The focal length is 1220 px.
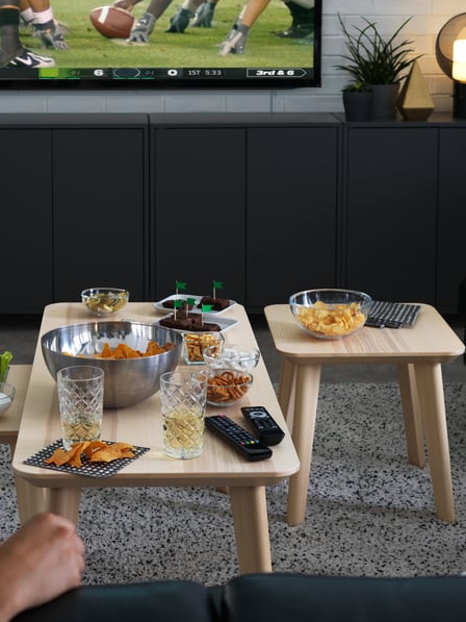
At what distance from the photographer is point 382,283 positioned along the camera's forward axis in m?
5.27

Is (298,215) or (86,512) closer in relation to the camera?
(86,512)

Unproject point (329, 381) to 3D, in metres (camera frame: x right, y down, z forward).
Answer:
(0.36, 0.27, 4.57)

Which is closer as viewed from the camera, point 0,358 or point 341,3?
point 0,358

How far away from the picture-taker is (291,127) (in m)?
5.14

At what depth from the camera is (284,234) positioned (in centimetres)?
522

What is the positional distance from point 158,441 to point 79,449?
0.18m

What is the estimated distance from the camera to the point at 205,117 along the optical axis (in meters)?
5.38

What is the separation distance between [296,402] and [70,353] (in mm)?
665

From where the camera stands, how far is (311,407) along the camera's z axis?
10.5ft

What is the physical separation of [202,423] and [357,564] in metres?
0.79

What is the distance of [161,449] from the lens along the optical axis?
245cm

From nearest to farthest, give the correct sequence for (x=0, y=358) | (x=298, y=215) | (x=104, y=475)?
(x=104, y=475)
(x=0, y=358)
(x=298, y=215)

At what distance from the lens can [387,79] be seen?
17.5 ft

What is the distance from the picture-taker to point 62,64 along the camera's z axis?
545 cm

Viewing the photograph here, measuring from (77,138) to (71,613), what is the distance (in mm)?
4119

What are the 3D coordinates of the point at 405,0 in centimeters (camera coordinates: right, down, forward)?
(78, -140, 547)

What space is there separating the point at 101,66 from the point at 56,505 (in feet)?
11.0

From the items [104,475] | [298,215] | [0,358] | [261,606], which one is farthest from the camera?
[298,215]

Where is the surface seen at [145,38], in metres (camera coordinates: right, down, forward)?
(-0.39, -1.22, 5.44)

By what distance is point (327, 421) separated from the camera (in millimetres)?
4083

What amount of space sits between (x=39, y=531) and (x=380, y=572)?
1.70 meters

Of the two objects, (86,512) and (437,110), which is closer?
(86,512)
